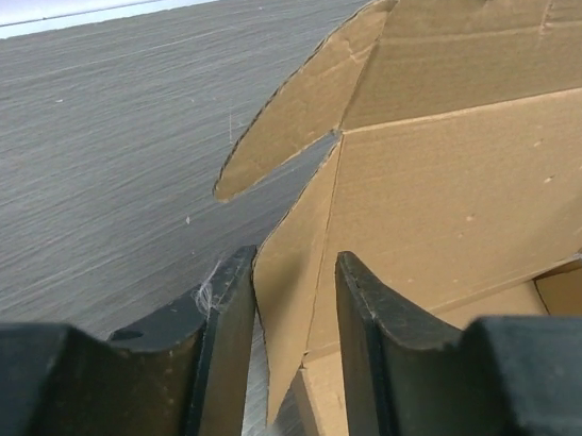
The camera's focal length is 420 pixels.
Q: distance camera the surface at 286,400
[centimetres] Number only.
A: 32.1
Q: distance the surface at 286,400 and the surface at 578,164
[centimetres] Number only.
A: 25.3
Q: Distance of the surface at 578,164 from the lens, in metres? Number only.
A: 0.221
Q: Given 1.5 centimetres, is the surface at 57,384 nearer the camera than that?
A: No
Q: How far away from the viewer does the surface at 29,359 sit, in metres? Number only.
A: 0.033
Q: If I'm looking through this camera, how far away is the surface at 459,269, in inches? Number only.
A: 10.9
